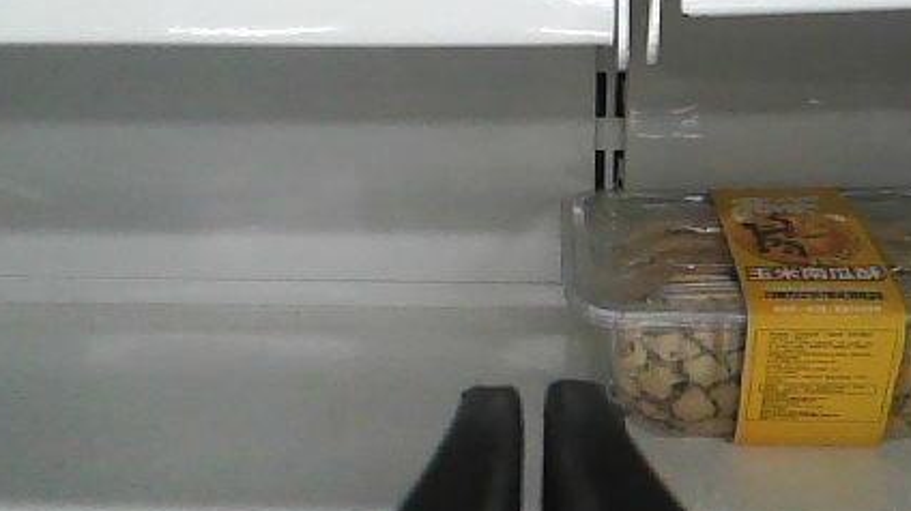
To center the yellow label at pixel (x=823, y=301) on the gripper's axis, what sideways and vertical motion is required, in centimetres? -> 14.1 to the right, 15.5 down
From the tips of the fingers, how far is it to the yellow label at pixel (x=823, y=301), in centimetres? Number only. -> 40.1
